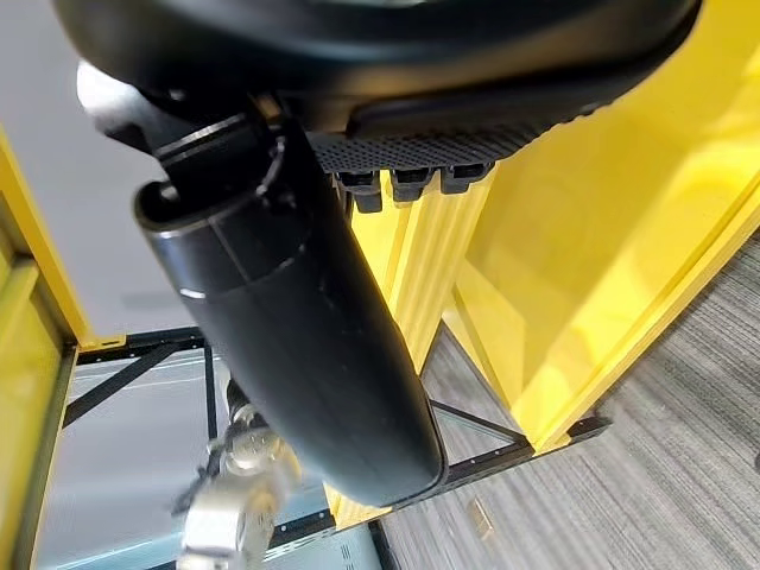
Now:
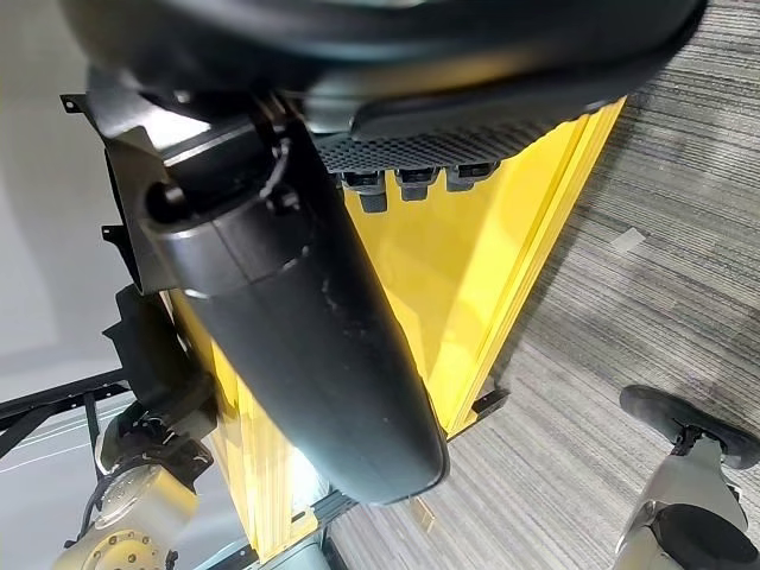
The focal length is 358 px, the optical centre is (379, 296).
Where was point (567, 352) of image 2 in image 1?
[697, 392]
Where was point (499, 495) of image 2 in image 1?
[573, 526]
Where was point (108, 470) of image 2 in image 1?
[233, 418]
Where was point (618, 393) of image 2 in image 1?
[754, 452]
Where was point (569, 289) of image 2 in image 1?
[717, 321]
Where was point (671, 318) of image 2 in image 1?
out of view
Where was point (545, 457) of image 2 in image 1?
[641, 502]
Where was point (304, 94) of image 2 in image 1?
on the gripper
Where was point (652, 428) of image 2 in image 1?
out of view
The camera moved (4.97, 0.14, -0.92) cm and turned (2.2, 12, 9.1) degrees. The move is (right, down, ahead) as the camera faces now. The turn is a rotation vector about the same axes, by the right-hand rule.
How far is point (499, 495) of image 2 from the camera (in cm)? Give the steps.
Match in image 1: (573, 526)
Lens distortion: small
Corrected for the turn = (573, 526) rotated by (-2.2, -12, -9.1) degrees = (519, 497)
Shift in x = 519 − 499 = 20 px
Pixels from centre = 519 − 379 = 140 px
Depth = (focal length × move right − pixels from centre × move ahead) / shift = (358 × 4.97 − 140 × (-0.92)) / 20 = (1779.26 − (-128.8)) / 20 = 1908.06 / 20 = 95.4 cm
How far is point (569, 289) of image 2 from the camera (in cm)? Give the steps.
Match in image 1: (717, 321)
Lens distortion: small
Corrected for the turn = (717, 321) rotated by (-2.2, -12, -9.1) degrees = (598, 290)
Shift in x = 598 − 569 = 29 px
Pixels from centre = 598 − 379 = 219 px
Depth = (focal length × move right − pixels from centre × move ahead) / shift = (358 × 4.97 − 219 × (-0.92)) / 29 = (1779.26 − (-201.48)) / 29 = 1980.74 / 29 = 68.3 cm
